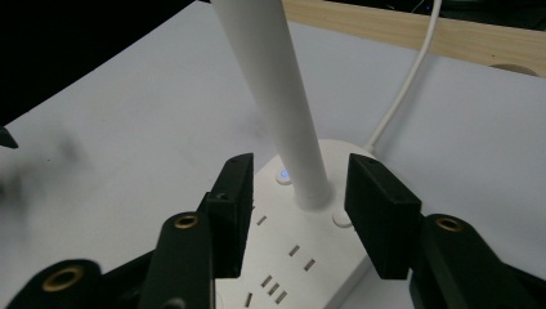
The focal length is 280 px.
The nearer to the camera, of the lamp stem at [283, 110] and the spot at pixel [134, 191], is the lamp stem at [283, 110].
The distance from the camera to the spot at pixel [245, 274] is 171 mm.
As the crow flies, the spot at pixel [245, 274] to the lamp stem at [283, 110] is 109 mm.
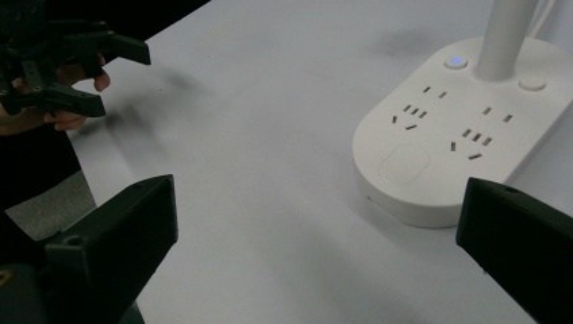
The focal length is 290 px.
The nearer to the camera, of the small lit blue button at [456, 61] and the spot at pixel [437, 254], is the spot at pixel [437, 254].
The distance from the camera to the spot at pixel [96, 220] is 66 mm.
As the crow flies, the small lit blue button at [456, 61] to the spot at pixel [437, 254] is 149 mm.
